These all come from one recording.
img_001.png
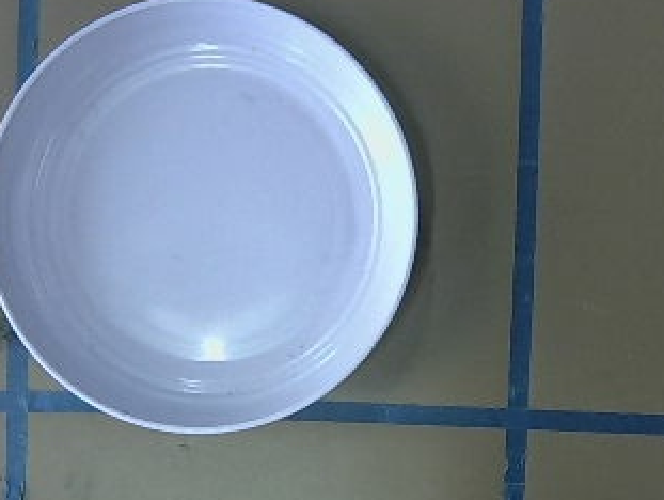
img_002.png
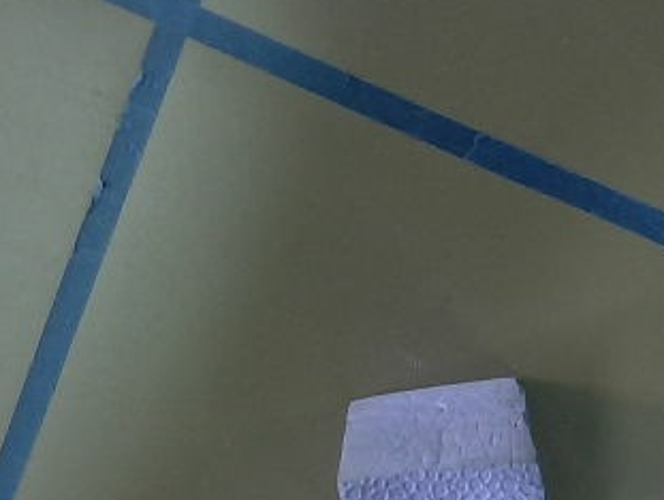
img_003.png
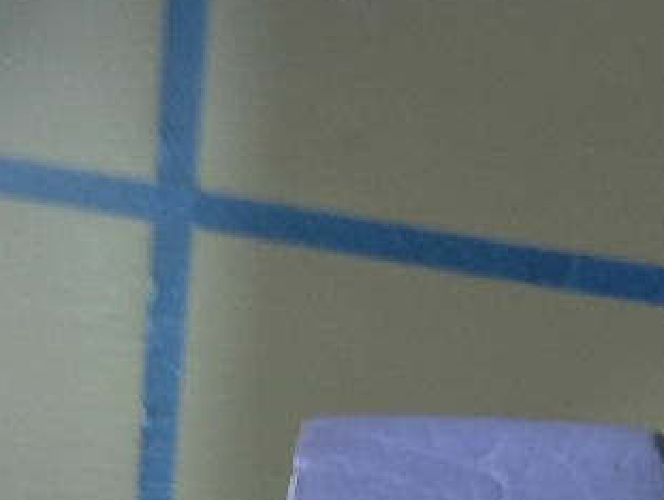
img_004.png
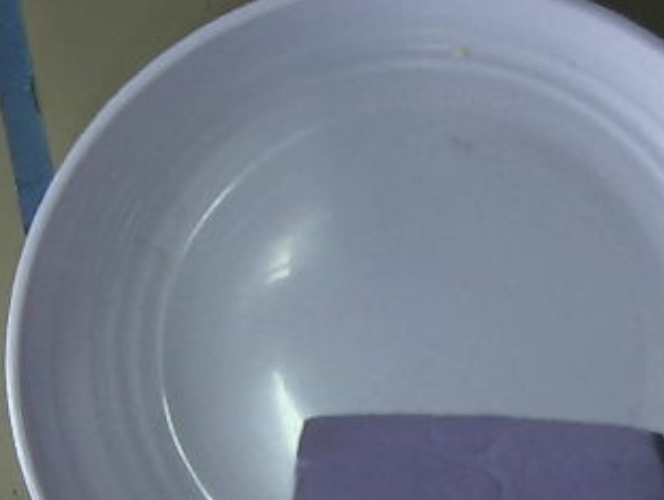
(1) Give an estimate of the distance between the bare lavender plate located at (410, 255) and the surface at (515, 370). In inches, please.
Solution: 1.6 inches
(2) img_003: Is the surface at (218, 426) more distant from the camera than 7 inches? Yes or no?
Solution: yes
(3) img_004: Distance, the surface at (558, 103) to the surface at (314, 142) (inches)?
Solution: About 2.3 inches apart.
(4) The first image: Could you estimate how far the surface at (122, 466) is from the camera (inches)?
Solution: 18.7 inches from the camera.
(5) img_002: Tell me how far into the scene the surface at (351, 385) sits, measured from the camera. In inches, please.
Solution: 12.9 inches.
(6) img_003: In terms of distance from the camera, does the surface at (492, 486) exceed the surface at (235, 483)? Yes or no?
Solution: no
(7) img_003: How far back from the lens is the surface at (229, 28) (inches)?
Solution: It's about 8.8 inches away.
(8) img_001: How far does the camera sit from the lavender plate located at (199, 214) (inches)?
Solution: I'd estimate 18.7 inches.
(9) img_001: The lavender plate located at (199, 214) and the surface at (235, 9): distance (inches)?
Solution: Somewhere around 3.8 inches.
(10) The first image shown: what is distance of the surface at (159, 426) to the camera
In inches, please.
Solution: 17.6 inches or so.
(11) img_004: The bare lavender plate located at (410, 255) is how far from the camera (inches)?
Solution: Depth: 9.8 inches.
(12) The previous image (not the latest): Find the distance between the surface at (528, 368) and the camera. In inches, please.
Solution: It's about 9.7 inches away.
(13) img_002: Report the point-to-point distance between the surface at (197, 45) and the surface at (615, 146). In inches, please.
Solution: Around 5.2 inches.
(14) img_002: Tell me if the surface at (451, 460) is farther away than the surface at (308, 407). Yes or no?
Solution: no
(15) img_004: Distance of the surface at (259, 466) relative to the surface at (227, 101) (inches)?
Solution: 3.9 inches or so.
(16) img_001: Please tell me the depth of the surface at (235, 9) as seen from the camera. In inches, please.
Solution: Maybe 18.0 inches.
